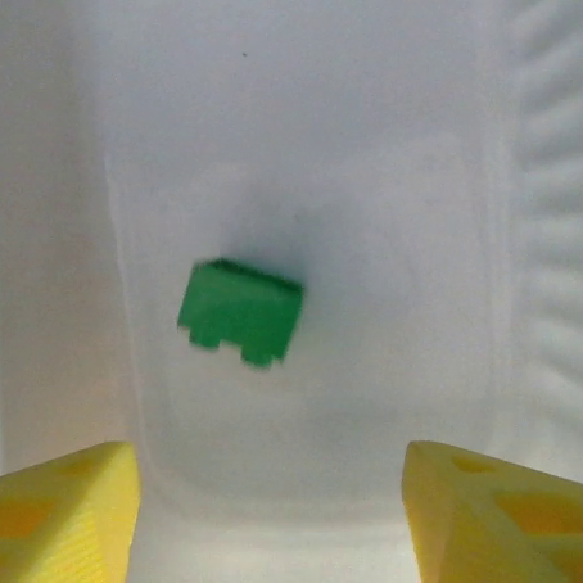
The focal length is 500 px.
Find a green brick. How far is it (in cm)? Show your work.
Pixel: (242, 306)
Edges: (185, 293), (293, 330)
Apparent size = √((293 − 185)² + (330 − 293)²) = 114 px
True size ≈ 3.2 cm
Distance from the camera = focal length × true size ÷ apparent size = 500 × 3.2 ÷ 114 = 14.0 cm
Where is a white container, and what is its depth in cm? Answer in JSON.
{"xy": [435, 145], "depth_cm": 15.7}
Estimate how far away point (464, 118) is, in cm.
15.5
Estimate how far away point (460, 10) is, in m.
0.152
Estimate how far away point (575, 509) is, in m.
0.067
